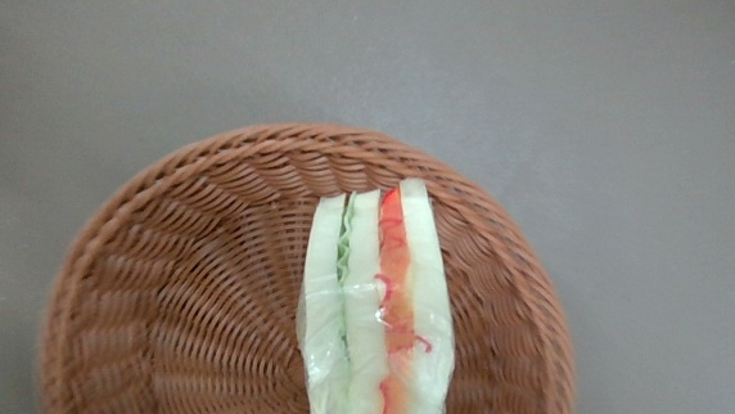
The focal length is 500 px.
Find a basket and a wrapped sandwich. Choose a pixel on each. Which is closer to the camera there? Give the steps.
Basket: pixel (168, 338), depth ~ 30.9 cm
Wrapped sandwich: pixel (377, 338), depth ~ 14.7 cm
Compare the depths: 14.7 < 30.9
Closer to the camera: wrapped sandwich
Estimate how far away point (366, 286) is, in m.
0.15
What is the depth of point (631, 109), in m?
0.30
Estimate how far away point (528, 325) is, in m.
0.27
